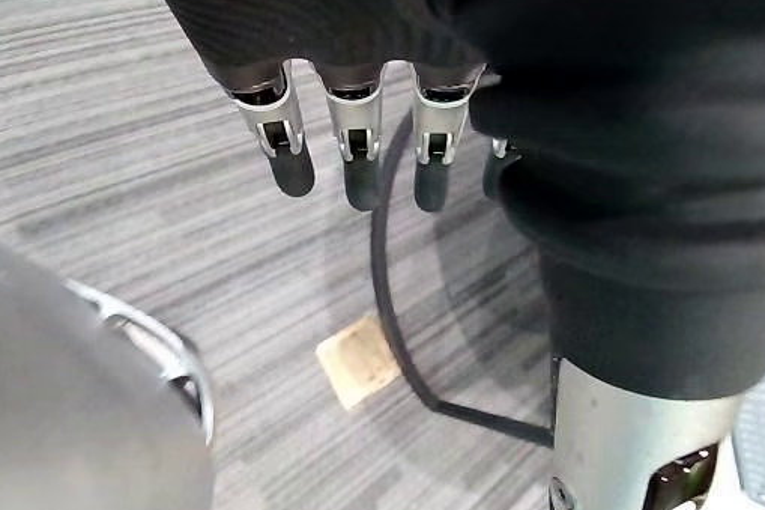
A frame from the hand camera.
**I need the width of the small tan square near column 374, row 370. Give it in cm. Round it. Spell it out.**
Nine centimetres.

